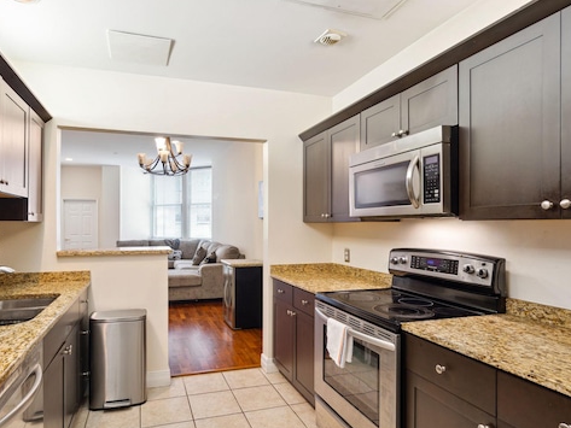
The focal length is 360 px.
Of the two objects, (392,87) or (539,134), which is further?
(392,87)

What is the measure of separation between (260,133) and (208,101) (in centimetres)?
53

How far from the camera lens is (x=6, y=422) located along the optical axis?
1.04 m

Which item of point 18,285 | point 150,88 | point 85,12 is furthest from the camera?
point 150,88

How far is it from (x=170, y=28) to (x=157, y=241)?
20.4 feet

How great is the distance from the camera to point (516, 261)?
74.8 inches

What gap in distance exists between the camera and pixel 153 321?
2858 mm

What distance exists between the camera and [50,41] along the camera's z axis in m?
2.25

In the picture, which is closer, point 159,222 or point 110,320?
point 110,320

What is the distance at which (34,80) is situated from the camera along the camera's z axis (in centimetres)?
254

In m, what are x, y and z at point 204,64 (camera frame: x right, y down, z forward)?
(-0.63, -1.14, 2.70)

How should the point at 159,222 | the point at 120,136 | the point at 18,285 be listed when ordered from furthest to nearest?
the point at 159,222 > the point at 120,136 > the point at 18,285

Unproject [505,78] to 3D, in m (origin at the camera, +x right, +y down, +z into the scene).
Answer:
(0.94, -0.58, 1.68)

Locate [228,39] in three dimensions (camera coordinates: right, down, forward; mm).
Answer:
(-385, -1150, 2359)

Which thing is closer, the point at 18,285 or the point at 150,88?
the point at 18,285

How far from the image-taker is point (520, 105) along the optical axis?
1.61 metres

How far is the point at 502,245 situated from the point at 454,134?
0.63 meters

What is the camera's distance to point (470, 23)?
85.6 inches

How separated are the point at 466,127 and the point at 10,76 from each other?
238cm

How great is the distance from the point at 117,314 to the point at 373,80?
269 centimetres

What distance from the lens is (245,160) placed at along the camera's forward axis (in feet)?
19.1

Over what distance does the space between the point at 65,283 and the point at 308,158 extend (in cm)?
228

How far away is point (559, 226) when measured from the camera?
1.73 meters
